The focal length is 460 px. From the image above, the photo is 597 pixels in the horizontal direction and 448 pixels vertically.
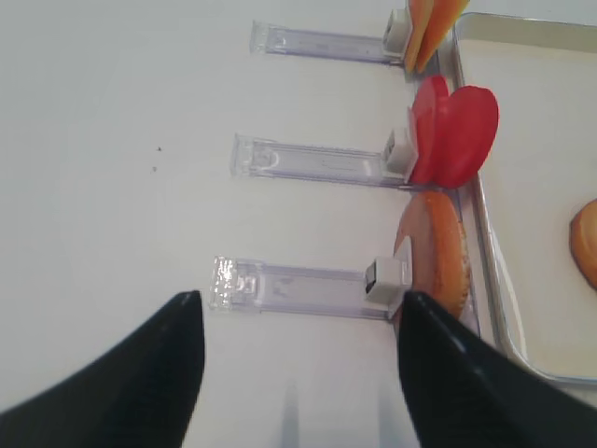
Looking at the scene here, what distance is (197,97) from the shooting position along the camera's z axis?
0.416 meters

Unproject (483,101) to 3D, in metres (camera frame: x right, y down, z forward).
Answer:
(0.130, -0.072, 0.324)

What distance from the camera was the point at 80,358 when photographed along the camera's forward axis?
292 mm

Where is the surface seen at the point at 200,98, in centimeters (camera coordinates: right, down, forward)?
(-9.0, -9.5, 41.6)

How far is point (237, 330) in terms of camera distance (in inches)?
12.14

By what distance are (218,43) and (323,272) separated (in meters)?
0.260

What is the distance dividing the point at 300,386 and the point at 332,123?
0.736 feet

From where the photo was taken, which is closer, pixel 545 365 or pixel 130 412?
pixel 130 412

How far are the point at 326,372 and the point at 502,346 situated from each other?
0.124 metres

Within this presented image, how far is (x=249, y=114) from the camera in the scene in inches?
16.14

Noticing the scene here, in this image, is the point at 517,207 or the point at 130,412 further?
the point at 517,207

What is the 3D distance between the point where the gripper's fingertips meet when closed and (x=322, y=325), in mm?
202

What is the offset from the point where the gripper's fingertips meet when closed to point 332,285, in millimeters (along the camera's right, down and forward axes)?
(23, 31, 209)

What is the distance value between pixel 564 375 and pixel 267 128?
11.47 inches

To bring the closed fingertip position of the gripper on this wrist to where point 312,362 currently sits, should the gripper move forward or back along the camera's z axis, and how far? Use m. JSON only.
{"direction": "forward", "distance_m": 0.181}

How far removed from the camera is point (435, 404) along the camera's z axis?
0.095 metres

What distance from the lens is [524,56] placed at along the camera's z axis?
47.2 cm

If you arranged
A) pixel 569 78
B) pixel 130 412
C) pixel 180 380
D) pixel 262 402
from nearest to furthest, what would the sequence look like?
pixel 130 412, pixel 180 380, pixel 262 402, pixel 569 78

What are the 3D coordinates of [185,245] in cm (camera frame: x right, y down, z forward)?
(-8.4, 3.2, 33.8)

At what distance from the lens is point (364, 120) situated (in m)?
0.415

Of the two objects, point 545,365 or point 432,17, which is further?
point 432,17

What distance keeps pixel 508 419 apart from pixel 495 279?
29.7 cm

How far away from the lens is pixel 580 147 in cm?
41.4

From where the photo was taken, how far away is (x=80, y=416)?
6.5 cm

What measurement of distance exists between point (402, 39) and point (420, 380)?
379 mm

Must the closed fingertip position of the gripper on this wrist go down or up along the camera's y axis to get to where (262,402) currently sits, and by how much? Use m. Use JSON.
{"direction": "down", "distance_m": 0.096}

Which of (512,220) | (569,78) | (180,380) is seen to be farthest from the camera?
(569,78)
